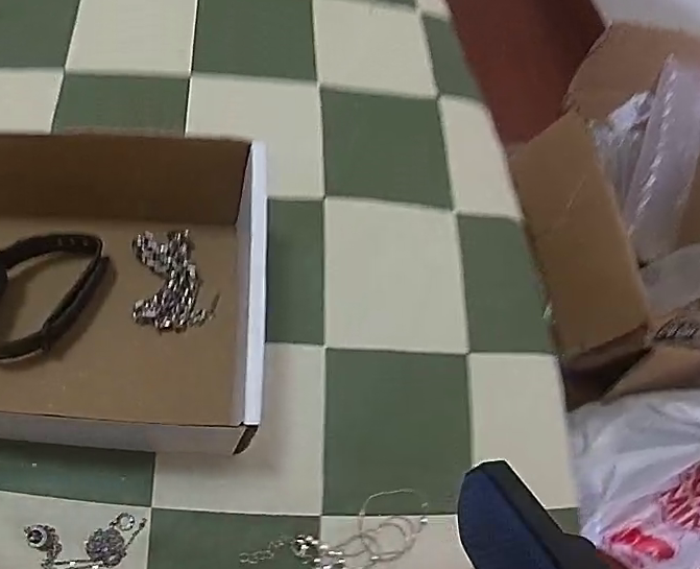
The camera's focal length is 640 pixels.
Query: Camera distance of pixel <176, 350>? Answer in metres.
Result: 0.277
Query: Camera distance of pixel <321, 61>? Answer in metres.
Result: 0.366
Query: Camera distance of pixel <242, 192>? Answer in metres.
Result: 0.275
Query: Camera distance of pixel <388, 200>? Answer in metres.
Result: 0.336
